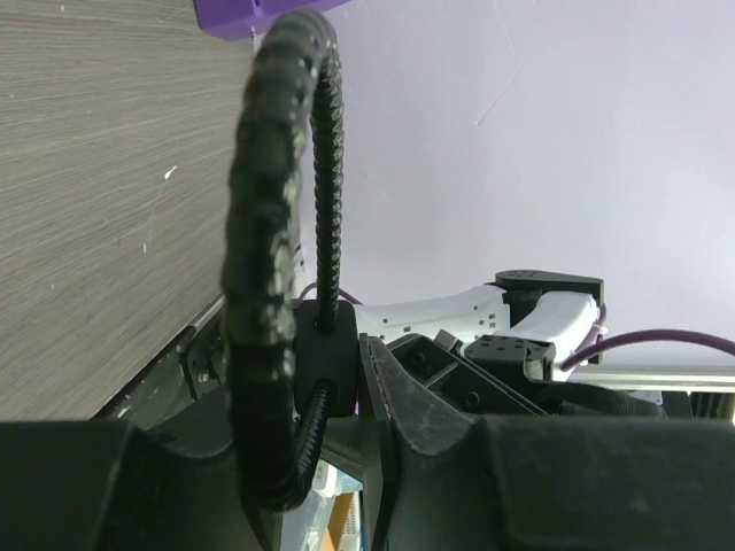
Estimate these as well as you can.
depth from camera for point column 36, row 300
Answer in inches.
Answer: I'd estimate 12.4 inches.
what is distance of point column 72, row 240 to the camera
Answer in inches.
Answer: Roughly 13.8 inches.
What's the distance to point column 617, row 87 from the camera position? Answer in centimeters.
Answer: Roughly 69.9 centimeters from the viewpoint.
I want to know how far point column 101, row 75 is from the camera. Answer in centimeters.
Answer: 38.5 centimeters or so.
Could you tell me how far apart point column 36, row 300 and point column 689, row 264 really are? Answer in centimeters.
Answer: Roughly 84.7 centimeters.
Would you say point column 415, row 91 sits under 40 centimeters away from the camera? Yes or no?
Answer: no
